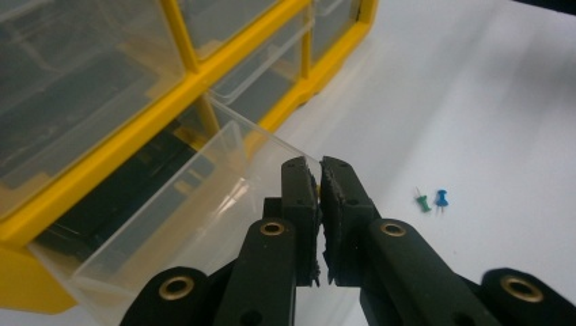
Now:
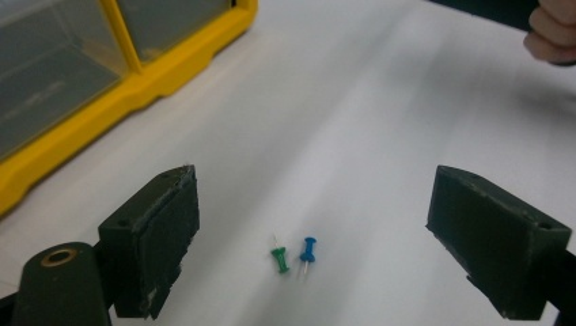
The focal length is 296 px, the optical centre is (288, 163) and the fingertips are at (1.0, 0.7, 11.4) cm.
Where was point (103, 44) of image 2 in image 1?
[287, 60]
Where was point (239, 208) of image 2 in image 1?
[388, 171]
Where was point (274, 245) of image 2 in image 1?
[418, 194]
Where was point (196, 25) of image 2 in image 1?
[336, 38]
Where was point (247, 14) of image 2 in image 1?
[368, 26]
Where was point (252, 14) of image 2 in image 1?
[370, 26]
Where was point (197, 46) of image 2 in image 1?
[338, 55]
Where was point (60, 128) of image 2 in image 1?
[267, 117]
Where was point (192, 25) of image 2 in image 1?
[334, 39]
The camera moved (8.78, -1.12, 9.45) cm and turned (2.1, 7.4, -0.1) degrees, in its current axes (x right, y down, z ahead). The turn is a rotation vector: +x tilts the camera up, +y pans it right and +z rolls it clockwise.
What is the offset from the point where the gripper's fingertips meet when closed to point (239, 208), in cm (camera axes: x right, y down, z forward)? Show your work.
Same point in image 1: (388, 171)
Lens distortion: small
Without the rotation = (388, 171) rotated by (-2.1, -7.4, 0.1) degrees = (347, 182)
Parallax in x = 347 - 239 = 108 px
Pixels from centre = 347 - 288 = 59 px
Depth = (focal length × move right - pixels from centre × move ahead) / parallax = (296 × 8.78 - 59 × 9.45) / 108 = (2598.88 - 557.55) / 108 = 2041.33 / 108 = 18.9 cm
Right of the camera = (x - centre x) × depth / focal length = (239 - 288) × 18.9 / 296 = -3.1 cm
Down from the camera = (y - centre y) × depth / focal length = (208 - 163) × 18.9 / 296 = 2.9 cm
From the fingertips = (right, down, depth) - fingertips = (-3.1, 2.9, 18.9) - (1.0, 0.7, 11.4) = (-4.1, 2.2, 7.5) cm
Is that point where the fingertips would close? no
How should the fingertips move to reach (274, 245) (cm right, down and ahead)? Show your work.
Same point in image 1: (418, 194)
Lens distortion: small
Without the rotation = (418, 194) rotated by (-2.1, -7.4, 0.1) degrees = (375, 204)
Parallax in x = 375 - 274 = 101 px
Pixels from centre = 375 - 288 = 87 px
Depth = (focal length × move right - pixels from centre × move ahead) / parallax = (296 × 8.78 - 87 × 9.45) / 101 = (2598.88 - 822.15) / 101 = 1776.73 / 101 = 17.6 cm
Right of the camera = (x - centre x) × depth / focal length = (274 - 288) × 17.6 / 296 = -0.8 cm
Down from the camera = (y - centre y) × depth / focal length = (245 - 163) × 17.6 / 296 = 4.9 cm
From the fingertips = (right, down, depth) - fingertips = (-0.8, 4.9, 17.6) - (1.0, 0.7, 11.4) = (-1.8, 4.2, 6.2) cm
Is that point where the fingertips would close? no
